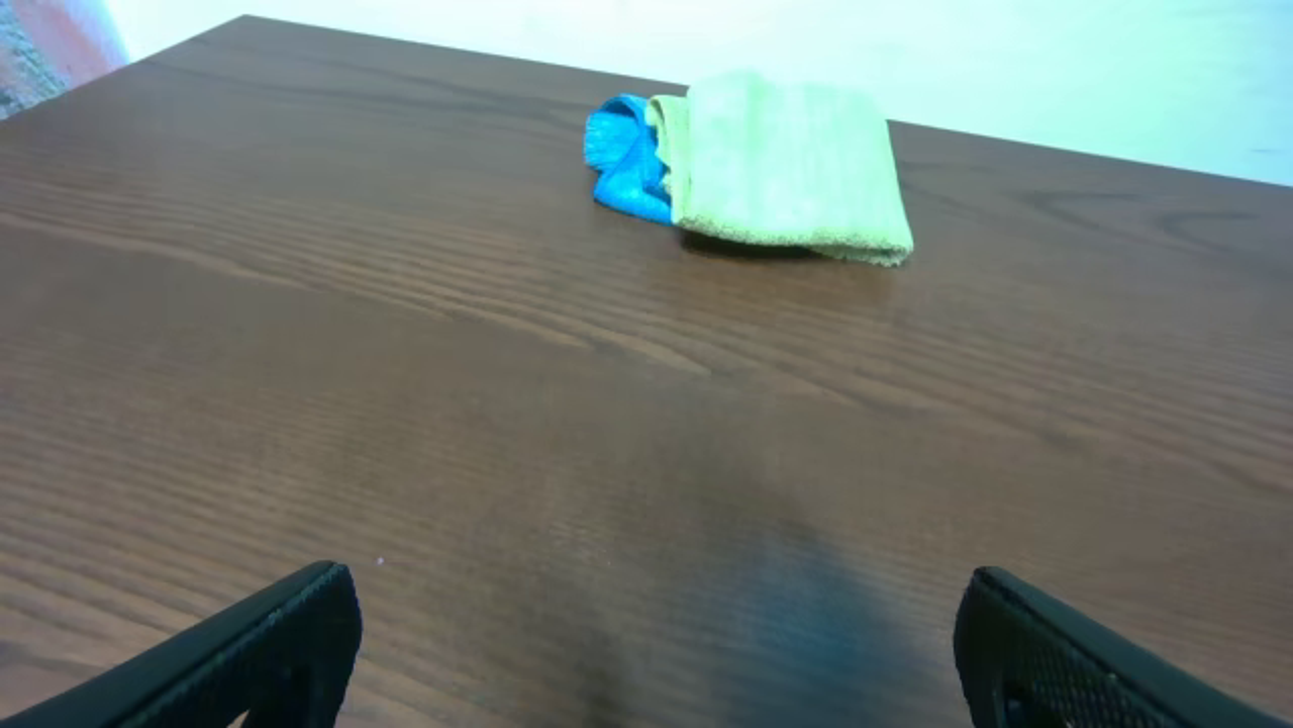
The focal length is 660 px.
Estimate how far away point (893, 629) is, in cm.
23.8
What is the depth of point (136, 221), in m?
0.386
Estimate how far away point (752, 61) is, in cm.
57.0
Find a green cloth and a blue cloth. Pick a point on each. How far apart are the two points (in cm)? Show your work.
Green cloth: at (774, 150), depth ≈ 38.2 cm
Blue cloth: at (621, 158), depth ≈ 42.5 cm
Gap across the image ≈ 9.2 cm
Depth gap = 42.5 - 38.2 = 4.3 cm
Total distance = sqrt(gap across the image^2 + depth gap^2) = sqrt(9.2^2 + 4.3^2) = 10.2 cm
